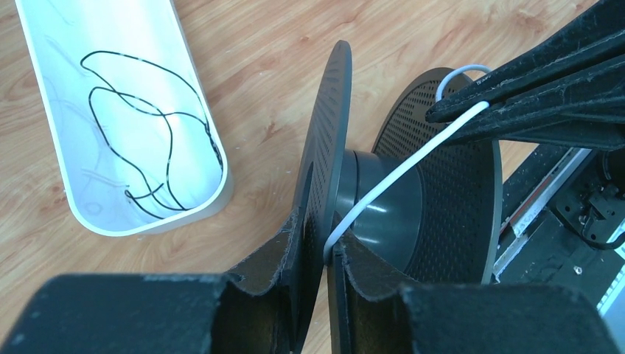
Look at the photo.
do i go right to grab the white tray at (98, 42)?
No.

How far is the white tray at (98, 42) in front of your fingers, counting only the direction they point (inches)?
8.4 in or so.

